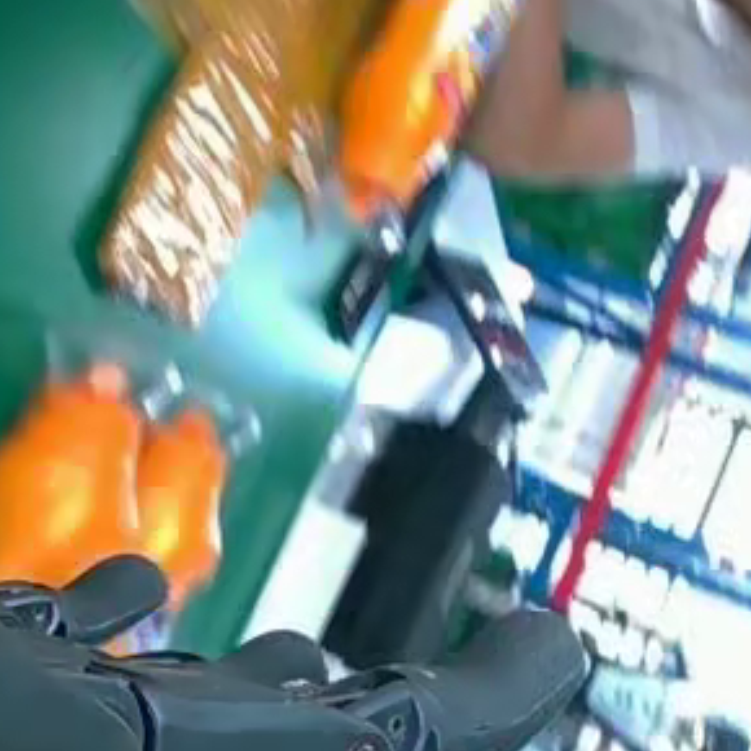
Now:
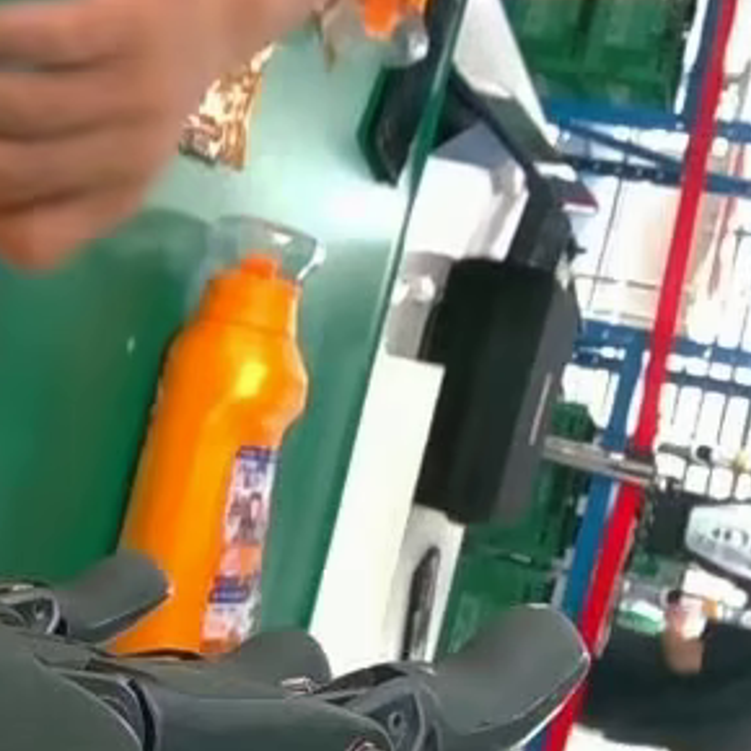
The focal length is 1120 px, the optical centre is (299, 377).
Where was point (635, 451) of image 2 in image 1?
[553, 604]
